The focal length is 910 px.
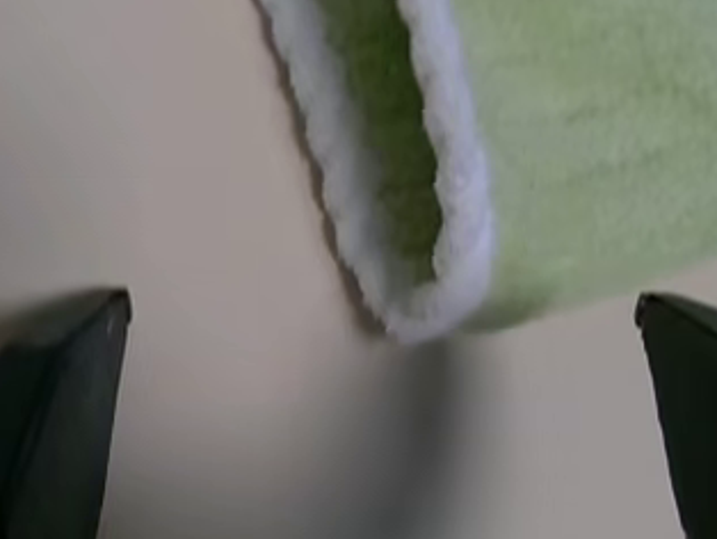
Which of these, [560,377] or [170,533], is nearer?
[170,533]

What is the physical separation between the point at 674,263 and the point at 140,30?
0.116 m

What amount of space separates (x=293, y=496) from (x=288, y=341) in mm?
24

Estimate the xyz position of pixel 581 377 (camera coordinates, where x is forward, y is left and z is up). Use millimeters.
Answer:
(181, -43, -21)

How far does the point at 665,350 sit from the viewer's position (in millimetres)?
118

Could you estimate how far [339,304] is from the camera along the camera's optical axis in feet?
0.509

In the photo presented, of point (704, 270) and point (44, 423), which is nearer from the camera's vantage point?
point (44, 423)

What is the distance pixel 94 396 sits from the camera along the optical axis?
0.349 ft

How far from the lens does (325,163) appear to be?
0.159 meters

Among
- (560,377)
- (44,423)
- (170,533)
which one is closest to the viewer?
(44,423)

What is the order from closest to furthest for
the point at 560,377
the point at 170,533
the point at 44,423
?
the point at 44,423 < the point at 170,533 < the point at 560,377

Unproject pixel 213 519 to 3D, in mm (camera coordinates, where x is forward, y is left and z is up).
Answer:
(133, 21, -37)

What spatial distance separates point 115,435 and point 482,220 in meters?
0.063

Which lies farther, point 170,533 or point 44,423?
point 170,533

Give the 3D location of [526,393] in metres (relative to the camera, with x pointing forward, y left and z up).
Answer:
(0.172, -0.031, -0.023)

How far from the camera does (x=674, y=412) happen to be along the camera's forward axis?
115 millimetres

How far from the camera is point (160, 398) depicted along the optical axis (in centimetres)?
13.4

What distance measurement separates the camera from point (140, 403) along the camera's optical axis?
0.132 meters

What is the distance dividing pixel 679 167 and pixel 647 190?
12mm

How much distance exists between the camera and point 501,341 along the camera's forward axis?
17.2 centimetres

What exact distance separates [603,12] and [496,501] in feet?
0.332

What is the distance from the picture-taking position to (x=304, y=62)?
161 mm

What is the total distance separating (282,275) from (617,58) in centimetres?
8.7
